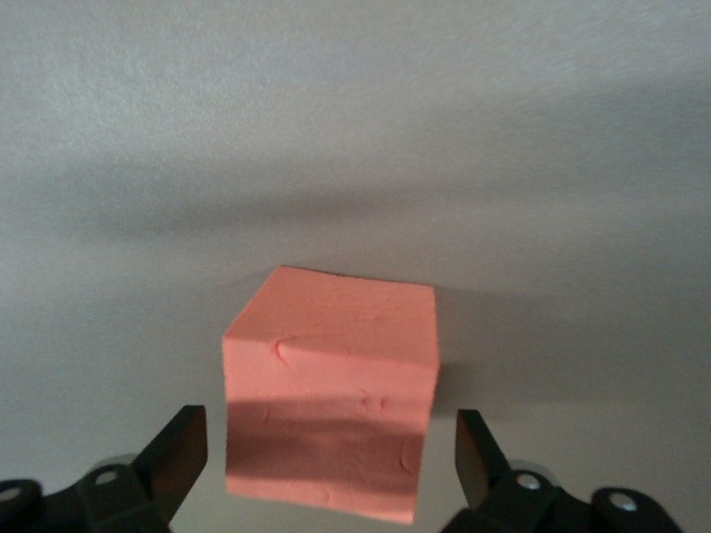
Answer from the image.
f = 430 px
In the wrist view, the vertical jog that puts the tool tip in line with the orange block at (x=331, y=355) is 4.4 cm up.
